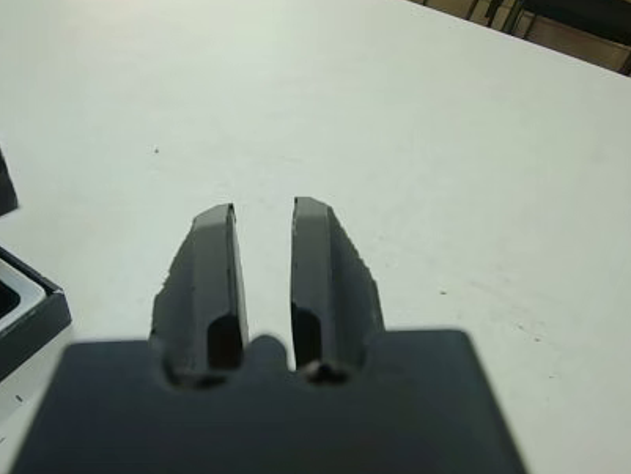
Say which is nearer to the lens: the surface at (288, 99) or the surface at (85, 114).
[A] the surface at (85, 114) [B] the surface at (288, 99)
A
Is the surface at (296, 74) set back farther from the camera than the surface at (62, 71)?
[A] Yes [B] No
A
Check: the surface at (430, 192) nearer than 40 cm to camera?
[A] No [B] Yes
B
how far away is the surface at (372, 240) from the camera in this shot
[A] 26.2 cm [B] 18.4 cm [C] 37.4 cm [D] 53.3 cm
A
Is the surface at (71, 123) less than 13 cm away from where the picture was taken?
[A] Yes [B] No
B
What distance separates the surface at (296, 74) from the surface at (430, 192)?
[A] 52.6 cm [B] 29.5 cm [C] 93.8 cm [D] 16.5 cm
D
Could you tell me how far apart the surface at (62, 71) and the surface at (71, 123) really are?
[A] 14.5 cm [B] 7.4 cm [C] 3.8 cm
B
